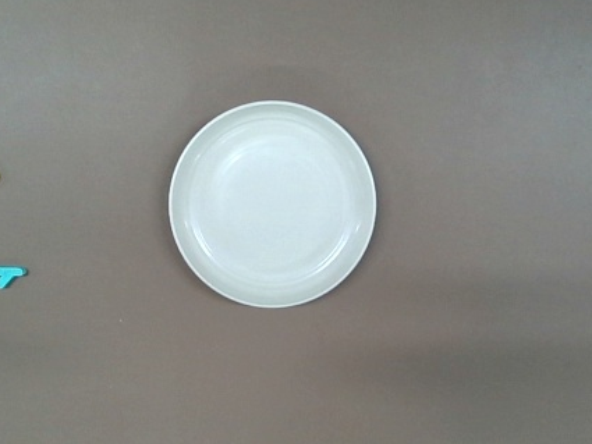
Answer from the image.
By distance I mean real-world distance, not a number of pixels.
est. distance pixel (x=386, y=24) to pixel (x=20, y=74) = 352 mm
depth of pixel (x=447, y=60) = 535 mm
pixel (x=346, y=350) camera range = 562 mm
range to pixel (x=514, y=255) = 559 mm
